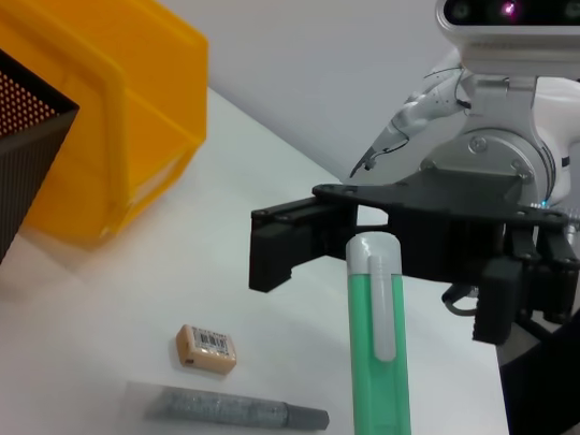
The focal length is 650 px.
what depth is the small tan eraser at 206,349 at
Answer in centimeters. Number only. 37.0
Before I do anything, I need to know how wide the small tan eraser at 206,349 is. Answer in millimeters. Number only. 22
